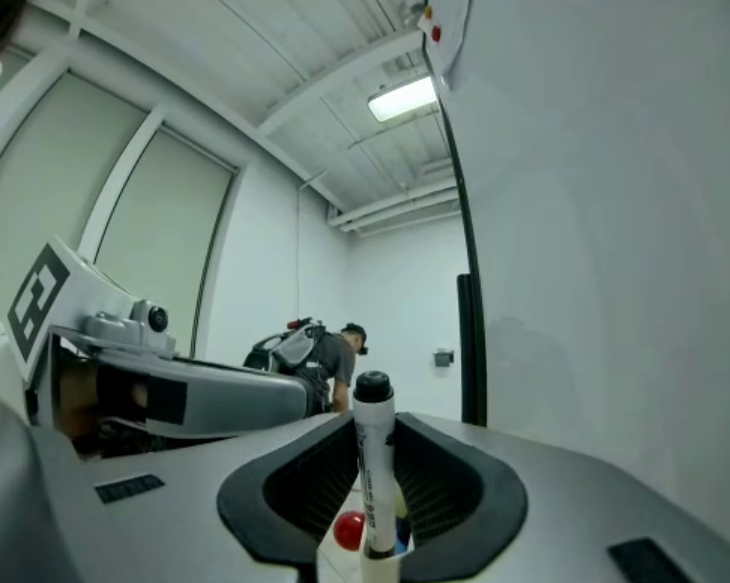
Estimate the distance that separates the white marker at pixel <376, 471> and the surface at <443, 367>. -> 2.18 m
Check which of the surface at <512, 196> and the white marker at pixel <376, 471> is farther from the camera. -> the surface at <512, 196>
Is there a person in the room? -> Yes, someone is bending over in the background.
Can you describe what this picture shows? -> A gripper with black fingers holds a white marker in a white-walled room, with another gray device at the left and a person wearing a backpack and a cap bending over in the background.
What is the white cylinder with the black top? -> A marker pen.
